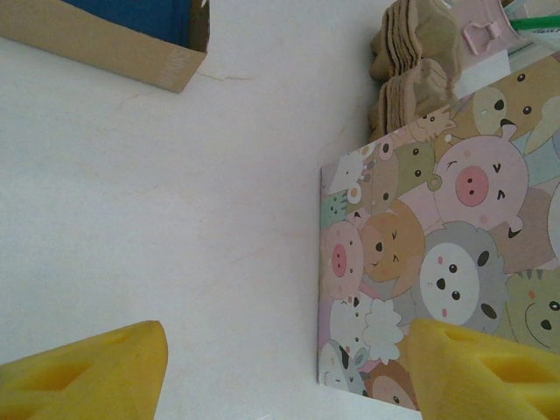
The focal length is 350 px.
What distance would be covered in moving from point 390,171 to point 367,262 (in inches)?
2.94

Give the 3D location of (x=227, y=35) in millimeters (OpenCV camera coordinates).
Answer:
(-50, -164, 322)

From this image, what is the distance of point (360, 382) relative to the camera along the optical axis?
0.866ft

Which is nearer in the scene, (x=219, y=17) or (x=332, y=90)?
(x=219, y=17)

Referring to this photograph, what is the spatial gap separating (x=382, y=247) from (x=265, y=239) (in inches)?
3.97

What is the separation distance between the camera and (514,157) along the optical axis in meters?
0.195

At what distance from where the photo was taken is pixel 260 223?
0.306 metres

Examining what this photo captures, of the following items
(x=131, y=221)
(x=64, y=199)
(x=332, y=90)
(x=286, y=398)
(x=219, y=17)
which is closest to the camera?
(x=64, y=199)

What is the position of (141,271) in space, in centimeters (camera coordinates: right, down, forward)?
(-9.8, 4.4, 24.2)

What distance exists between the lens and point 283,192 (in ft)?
1.068

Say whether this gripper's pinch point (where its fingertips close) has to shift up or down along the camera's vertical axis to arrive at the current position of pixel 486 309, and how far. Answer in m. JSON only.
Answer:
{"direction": "down", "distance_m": 0.022}

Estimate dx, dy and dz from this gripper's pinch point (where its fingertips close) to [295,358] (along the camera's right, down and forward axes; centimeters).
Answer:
(1.1, 9.5, 20.6)

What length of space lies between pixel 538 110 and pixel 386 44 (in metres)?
0.245

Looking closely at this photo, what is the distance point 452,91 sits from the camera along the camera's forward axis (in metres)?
0.398

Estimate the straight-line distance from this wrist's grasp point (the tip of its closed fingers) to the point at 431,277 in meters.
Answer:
0.163

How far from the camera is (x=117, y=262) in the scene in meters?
0.235

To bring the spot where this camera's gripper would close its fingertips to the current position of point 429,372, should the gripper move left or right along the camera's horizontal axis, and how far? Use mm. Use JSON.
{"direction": "right", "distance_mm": 34}

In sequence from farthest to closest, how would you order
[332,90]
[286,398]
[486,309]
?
[332,90] > [286,398] > [486,309]

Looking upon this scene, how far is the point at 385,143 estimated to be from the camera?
0.284 meters

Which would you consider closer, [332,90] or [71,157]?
[71,157]

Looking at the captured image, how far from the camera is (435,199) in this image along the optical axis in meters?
0.233

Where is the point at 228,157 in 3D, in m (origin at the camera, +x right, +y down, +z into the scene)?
(-0.045, -0.045, 0.299)

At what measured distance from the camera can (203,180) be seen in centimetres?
28.2

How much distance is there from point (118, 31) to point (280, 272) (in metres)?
0.216

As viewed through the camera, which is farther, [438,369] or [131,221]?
[131,221]

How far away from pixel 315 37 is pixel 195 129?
0.201m
